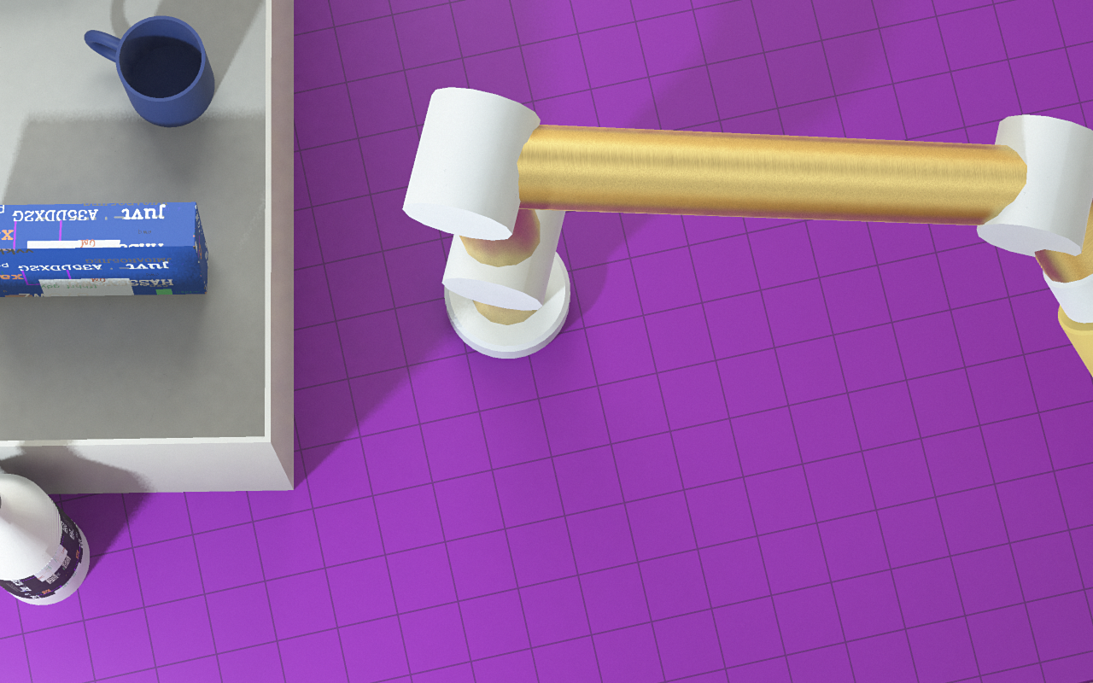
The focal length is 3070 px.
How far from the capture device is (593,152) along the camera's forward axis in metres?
2.136

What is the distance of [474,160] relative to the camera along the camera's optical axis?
210.0cm

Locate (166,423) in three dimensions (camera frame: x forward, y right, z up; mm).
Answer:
(2501, -309, -66)

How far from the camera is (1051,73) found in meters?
2.569

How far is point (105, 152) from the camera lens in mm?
2549

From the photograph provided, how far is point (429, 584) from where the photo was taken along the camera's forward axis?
97.53 inches

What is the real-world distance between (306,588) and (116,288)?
0.290 meters

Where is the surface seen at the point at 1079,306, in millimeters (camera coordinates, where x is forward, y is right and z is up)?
(2293, 399, 26)

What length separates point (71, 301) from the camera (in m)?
2.522

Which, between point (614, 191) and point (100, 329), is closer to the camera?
point (614, 191)

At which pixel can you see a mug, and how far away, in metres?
(160, 69), 2.560 metres

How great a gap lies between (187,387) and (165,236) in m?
0.142

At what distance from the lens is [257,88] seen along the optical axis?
256.1 centimetres

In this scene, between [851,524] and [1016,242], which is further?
[851,524]

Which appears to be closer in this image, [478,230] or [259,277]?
[478,230]

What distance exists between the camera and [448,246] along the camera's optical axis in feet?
8.321

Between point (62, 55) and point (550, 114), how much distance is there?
0.411m

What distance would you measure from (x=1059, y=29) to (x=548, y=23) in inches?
16.89
